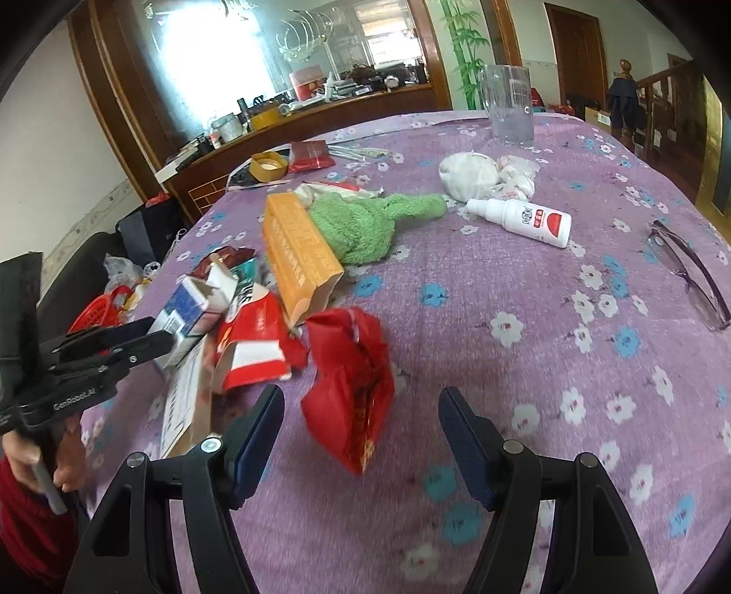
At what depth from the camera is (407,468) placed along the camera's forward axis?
4.95 inches

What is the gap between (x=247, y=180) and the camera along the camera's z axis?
0.477m

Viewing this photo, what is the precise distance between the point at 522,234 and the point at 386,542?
0.797 feet

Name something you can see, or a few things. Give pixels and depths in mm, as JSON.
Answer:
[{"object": "red-and-white carton", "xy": [251, 346], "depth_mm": 175}, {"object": "crumpled red wrapper", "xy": [352, 387], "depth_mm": 127}, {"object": "orange carton", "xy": [296, 251], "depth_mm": 188}, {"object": "counter", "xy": [526, 283], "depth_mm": 178}]

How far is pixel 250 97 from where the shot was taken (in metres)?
0.783

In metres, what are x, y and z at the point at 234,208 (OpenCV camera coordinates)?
(-0.231, -0.197, 0.451)

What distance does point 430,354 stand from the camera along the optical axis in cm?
16.6

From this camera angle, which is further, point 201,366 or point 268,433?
point 201,366

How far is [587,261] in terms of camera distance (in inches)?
6.79

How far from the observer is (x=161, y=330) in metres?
0.175

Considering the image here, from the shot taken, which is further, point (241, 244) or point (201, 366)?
point (241, 244)

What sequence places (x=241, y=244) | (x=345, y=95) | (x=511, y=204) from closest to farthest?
(x=511, y=204), (x=241, y=244), (x=345, y=95)

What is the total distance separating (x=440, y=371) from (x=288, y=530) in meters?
0.126

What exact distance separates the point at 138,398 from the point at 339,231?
0.257 metres

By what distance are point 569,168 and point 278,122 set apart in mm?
825

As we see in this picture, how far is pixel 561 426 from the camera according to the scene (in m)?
0.112

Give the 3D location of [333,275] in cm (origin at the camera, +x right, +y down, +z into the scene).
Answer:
(-1.8, -2.7, 18.3)

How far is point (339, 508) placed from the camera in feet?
0.392
